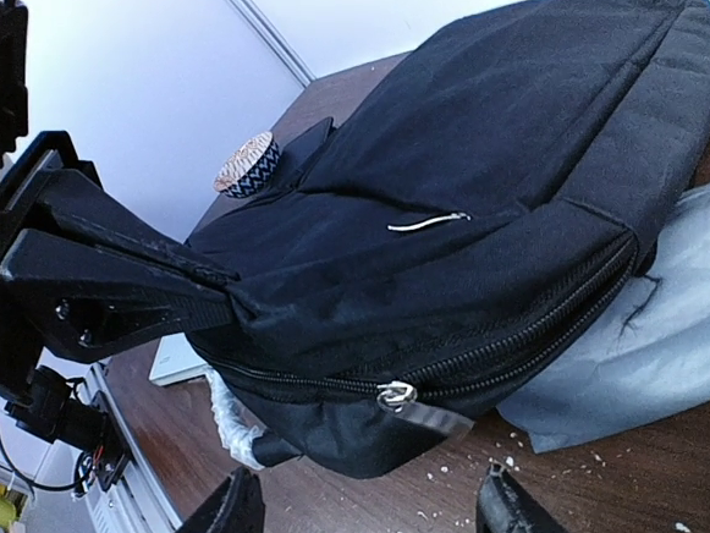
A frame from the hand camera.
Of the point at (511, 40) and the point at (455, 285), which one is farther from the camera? That would be the point at (511, 40).
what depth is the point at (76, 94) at 55.2 cm, roughly.
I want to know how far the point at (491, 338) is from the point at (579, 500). That's roughly 13.9 cm.
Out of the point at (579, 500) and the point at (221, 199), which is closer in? The point at (579, 500).
